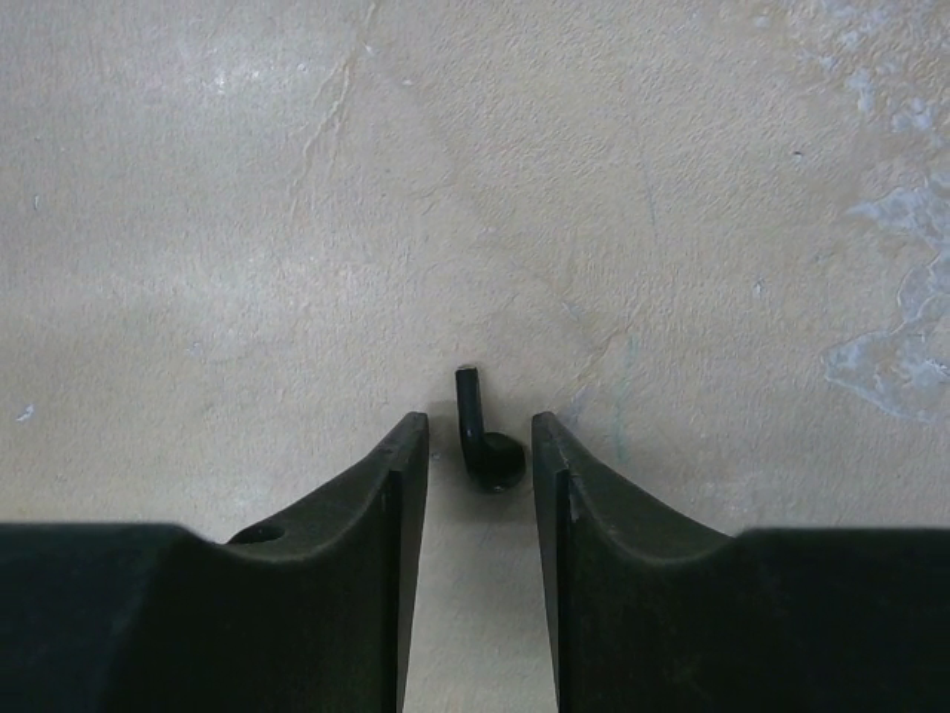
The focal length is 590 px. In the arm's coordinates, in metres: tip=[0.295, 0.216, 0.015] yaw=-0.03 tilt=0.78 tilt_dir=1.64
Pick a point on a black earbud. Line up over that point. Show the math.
Black earbud: pixel (493, 453)
Going straight down, the gripper lands at: (480, 425)
Offset right in the image ~ 0.004 m
Offset up in the image ~ -0.007 m
Image right, in the arm's axes = (cos(yaw), sin(yaw)) = (cos(-0.03), sin(-0.03)) = (1.000, -0.030)
Image up, in the arm's axes = (-sin(yaw), cos(yaw)) = (0.030, 1.000)
Move = offset right * image right + offset up * image up = 0.004 * (1.000, -0.030) + (-0.007) * (0.030, 1.000) = (0.004, -0.007) m
Target = tip + move = (0.295, 0.216) + (0.004, -0.007) = (0.299, 0.209) m
Length of the move = sqrt(0.004**2 + (-0.007)**2) = 0.008 m
Already lined up (within 0.02 m)? 0.008 < 0.02, so yes
